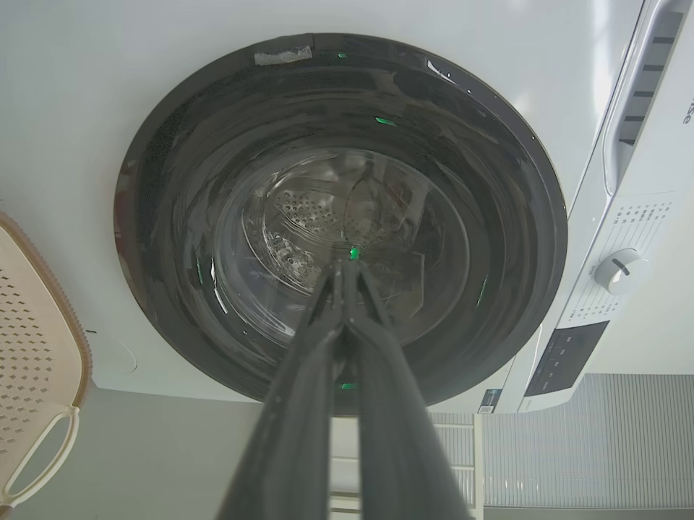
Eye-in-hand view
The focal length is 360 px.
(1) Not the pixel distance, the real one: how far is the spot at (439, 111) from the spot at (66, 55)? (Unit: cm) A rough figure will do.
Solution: Approx. 37 cm.
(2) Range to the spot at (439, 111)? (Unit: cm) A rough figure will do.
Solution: Approx. 32 cm.
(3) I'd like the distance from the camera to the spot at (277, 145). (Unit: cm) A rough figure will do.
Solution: Approx. 36 cm.
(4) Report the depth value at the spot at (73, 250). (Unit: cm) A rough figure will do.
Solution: Approx. 47 cm.
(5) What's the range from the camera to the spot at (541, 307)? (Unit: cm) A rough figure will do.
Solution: Approx. 42 cm.
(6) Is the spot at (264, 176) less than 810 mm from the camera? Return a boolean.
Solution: True
